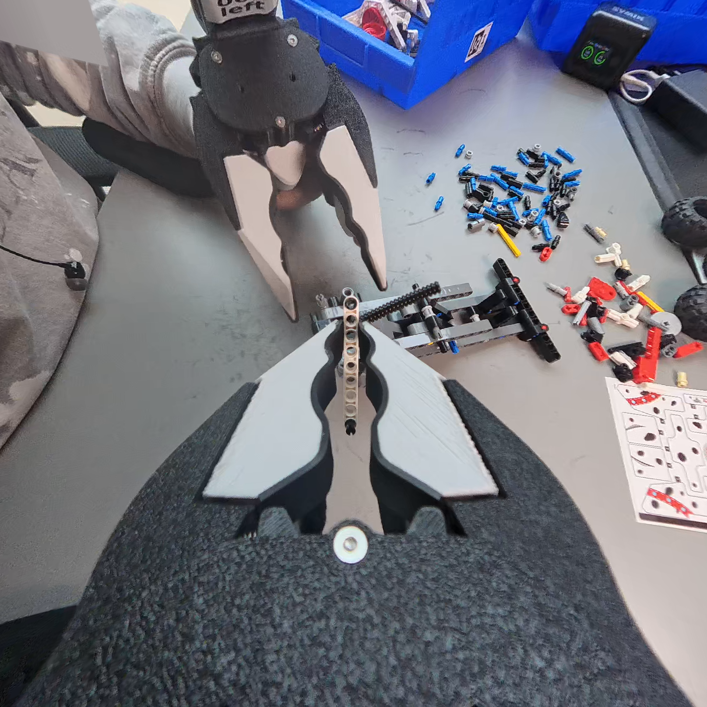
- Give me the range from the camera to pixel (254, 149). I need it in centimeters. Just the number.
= 18.8
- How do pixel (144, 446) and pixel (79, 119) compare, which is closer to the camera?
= pixel (144, 446)
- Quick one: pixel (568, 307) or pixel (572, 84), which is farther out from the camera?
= pixel (572, 84)
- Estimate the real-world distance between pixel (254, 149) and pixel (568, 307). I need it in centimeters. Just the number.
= 28.3
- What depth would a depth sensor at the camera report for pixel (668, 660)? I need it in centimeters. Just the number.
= 18.0
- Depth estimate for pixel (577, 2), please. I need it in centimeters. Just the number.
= 38.1
